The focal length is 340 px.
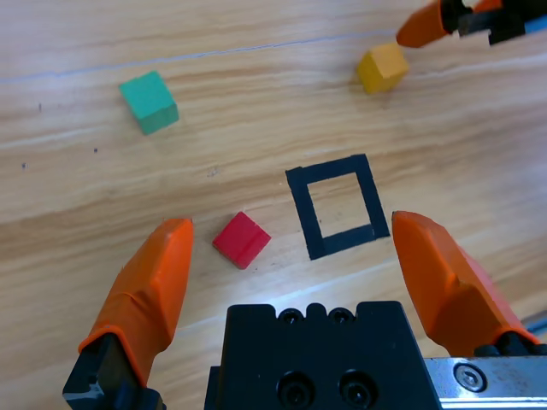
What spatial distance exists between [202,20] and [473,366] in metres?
0.428

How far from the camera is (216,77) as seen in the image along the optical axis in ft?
1.255

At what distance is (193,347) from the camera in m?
0.329

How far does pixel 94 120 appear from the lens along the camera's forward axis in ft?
1.140

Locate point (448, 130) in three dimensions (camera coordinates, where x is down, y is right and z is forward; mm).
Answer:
(-100, 227, 432)

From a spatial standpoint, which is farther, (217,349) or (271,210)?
(271,210)

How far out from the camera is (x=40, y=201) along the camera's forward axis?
0.324 metres

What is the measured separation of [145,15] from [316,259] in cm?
33.5

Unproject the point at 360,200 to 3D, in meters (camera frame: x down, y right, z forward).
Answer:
(-0.009, 0.102, 0.391)

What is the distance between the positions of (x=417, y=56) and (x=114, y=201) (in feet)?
1.360

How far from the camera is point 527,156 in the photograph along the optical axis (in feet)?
1.477

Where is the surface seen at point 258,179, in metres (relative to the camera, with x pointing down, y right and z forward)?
(-0.031, -0.016, 0.371)

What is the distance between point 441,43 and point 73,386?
539mm

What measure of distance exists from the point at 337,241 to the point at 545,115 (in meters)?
0.367

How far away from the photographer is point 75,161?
1.106ft

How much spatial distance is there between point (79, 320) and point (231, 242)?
16.1 cm

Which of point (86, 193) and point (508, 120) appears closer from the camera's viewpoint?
point (86, 193)

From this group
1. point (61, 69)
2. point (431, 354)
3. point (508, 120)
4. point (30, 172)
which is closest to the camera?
point (30, 172)

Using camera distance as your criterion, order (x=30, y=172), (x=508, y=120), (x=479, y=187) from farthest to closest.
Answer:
(x=508, y=120), (x=479, y=187), (x=30, y=172)

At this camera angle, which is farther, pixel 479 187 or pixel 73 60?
pixel 479 187

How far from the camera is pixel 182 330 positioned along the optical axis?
33.0 centimetres

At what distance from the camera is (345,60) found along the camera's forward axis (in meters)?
0.420

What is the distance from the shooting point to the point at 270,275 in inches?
14.01
